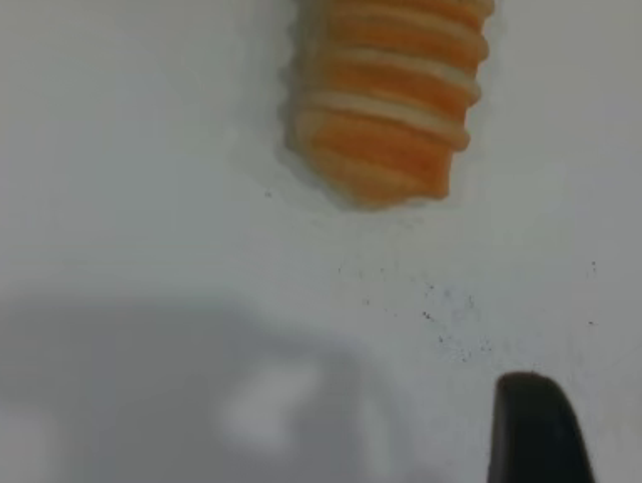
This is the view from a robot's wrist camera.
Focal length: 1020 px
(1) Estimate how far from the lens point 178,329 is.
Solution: 13.2 inches or so.
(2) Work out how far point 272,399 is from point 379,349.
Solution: Roughly 1.6 inches in a straight line.
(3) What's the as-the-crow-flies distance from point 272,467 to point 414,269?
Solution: It's about 3.2 inches.
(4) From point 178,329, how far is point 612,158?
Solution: Close to 6.5 inches.
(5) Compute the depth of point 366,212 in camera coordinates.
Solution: Looks like 13.8 inches.
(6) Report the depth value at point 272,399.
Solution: It's 13.3 inches away.
